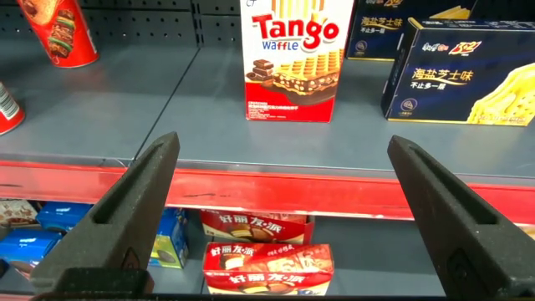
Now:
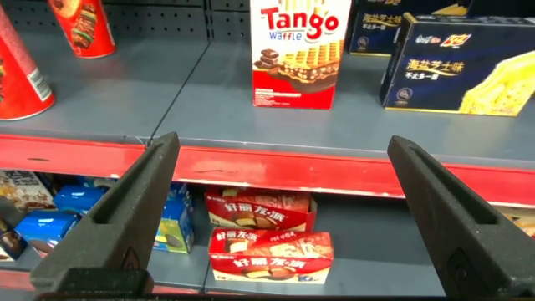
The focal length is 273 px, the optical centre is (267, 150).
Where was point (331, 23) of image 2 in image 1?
[330, 31]
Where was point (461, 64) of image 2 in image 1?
[470, 73]
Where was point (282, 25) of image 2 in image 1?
[277, 34]
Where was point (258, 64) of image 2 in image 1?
[251, 76]
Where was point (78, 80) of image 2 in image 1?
[56, 93]
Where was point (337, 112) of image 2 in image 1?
[337, 125]
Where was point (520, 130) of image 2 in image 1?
[533, 142]
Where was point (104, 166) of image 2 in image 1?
[82, 192]
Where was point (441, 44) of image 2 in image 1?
[449, 52]
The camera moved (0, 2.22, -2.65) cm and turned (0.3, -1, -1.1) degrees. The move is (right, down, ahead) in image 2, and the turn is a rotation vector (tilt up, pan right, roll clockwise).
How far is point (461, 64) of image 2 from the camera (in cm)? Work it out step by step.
Same point in image 1: (470, 73)
Lens distortion: small
Without the rotation = (470, 73) rotated by (-0.3, 1, 1.1) degrees = (479, 78)
Shift in x = 479 - 461 = 18 px
Pixels from centre = 479 - 267 = 212 px
Depth = (focal length * move right - pixels from centre * move ahead) / shift = (273 * 0 - 212 * (-2.65)) / 18 = (0 - (-561.8)) / 18 = 561.8 / 18 = 31.2 cm
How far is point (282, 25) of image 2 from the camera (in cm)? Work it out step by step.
Same point in image 1: (277, 34)
Lens distortion: small
Without the rotation = (277, 34) rotated by (-0.3, 1, 1.1) degrees = (284, 36)
Shift in y = 36 - 25 = 11 px
Pixels from centre = 36 - 150 = -114 px
Depth = (focal length * move down - pixels from centre * move ahead) / shift = (273 * 2.22 - (-114) * (-2.65)) / 11 = (606.06 - 302.1) / 11 = 303.96 / 11 = 27.6 cm
